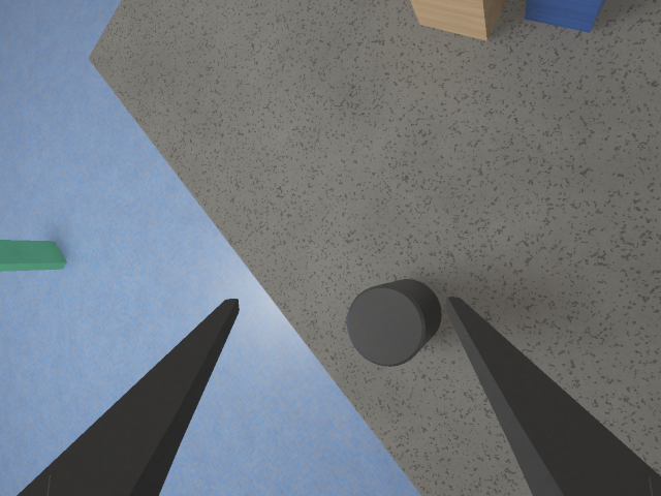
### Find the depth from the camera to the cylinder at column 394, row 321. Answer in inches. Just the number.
6.1

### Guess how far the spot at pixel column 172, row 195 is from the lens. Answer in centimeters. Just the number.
118.3

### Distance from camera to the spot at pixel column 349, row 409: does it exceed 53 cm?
Yes.

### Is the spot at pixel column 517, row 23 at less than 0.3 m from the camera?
Yes.

